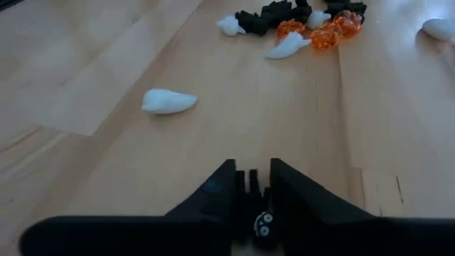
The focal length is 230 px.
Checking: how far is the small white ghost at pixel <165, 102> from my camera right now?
Around 13.4 centimeters.
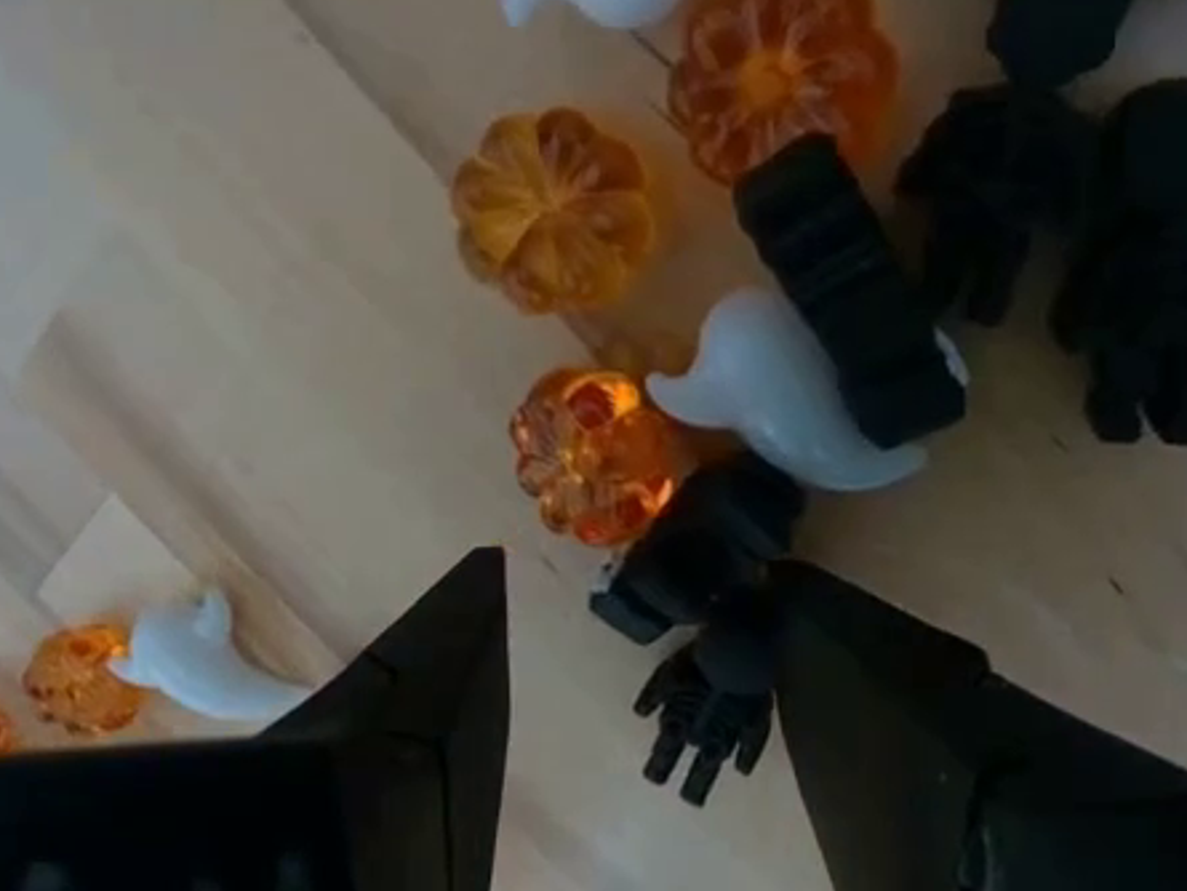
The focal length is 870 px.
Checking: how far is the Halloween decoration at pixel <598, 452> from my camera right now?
Around 10.6 centimeters.
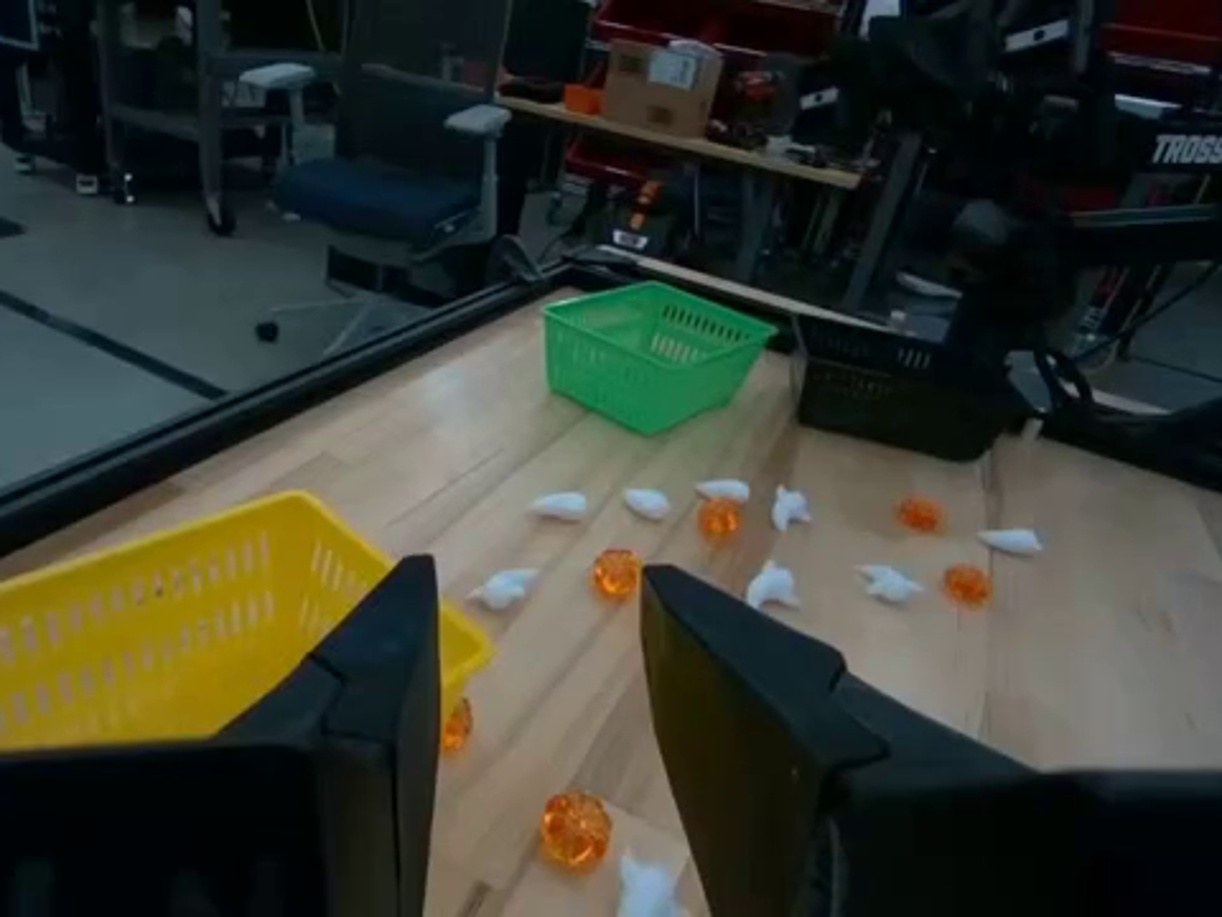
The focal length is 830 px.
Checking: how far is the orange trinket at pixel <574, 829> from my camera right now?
Around 26.3 centimeters.
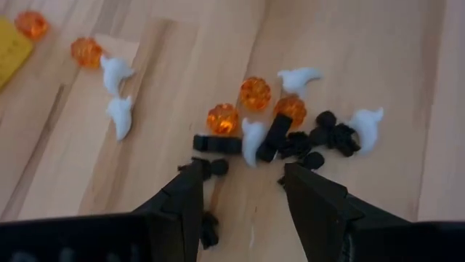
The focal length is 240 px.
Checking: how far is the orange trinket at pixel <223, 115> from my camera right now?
Around 16.6 centimeters.
